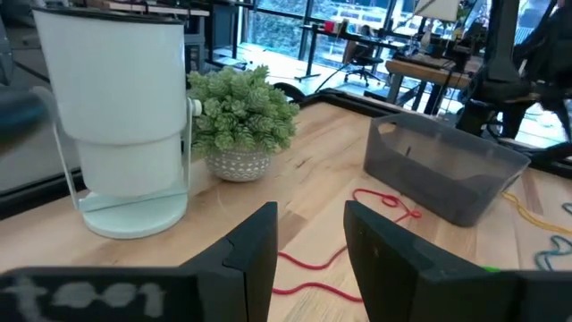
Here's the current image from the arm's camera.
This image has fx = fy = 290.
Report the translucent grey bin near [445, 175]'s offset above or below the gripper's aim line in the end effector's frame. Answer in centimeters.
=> Down by 8.4 centimeters
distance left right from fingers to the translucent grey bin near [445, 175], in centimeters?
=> Right by 19.1 centimeters
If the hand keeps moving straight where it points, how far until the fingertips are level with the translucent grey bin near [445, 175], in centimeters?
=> Roughly 24.7 centimeters
